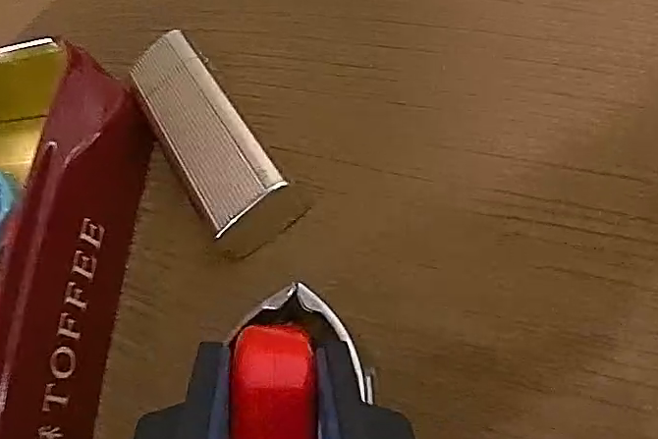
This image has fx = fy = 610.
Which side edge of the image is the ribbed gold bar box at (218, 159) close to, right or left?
left
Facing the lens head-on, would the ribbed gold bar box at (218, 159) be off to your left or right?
right
